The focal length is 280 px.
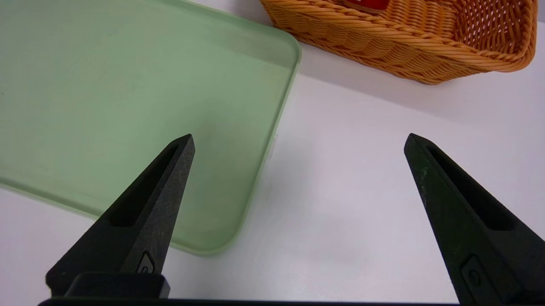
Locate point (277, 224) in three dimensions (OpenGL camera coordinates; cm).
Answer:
(0.3, -6.9, -27.3)

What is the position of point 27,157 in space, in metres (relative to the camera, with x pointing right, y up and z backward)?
(-0.248, -0.003, -0.275)

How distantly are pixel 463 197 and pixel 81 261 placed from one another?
10.3 cm

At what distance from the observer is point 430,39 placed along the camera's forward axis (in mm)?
253

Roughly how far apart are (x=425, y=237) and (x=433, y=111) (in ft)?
0.495

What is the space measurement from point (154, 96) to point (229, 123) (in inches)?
3.54

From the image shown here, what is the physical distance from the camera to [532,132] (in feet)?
1.090

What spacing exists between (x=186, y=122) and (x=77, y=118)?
4.52 inches

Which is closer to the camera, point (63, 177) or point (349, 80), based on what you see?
point (63, 177)

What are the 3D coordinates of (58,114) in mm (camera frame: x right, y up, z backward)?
(-231, 43, -292)

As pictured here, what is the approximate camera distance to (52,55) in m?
0.314

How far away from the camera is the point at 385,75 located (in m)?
0.344

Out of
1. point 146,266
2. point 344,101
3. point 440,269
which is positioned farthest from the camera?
point 344,101

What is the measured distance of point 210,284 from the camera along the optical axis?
0.250m

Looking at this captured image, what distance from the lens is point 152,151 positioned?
28.6cm

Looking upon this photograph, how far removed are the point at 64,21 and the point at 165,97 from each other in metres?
0.166

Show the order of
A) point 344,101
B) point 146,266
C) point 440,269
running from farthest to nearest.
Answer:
1. point 344,101
2. point 440,269
3. point 146,266

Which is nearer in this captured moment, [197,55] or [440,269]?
[440,269]

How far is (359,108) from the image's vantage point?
0.324 metres

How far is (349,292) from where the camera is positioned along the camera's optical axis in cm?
25.7

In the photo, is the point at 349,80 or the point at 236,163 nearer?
the point at 236,163

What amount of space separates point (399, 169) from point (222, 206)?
0.194 meters

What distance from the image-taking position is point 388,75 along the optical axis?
0.344 metres
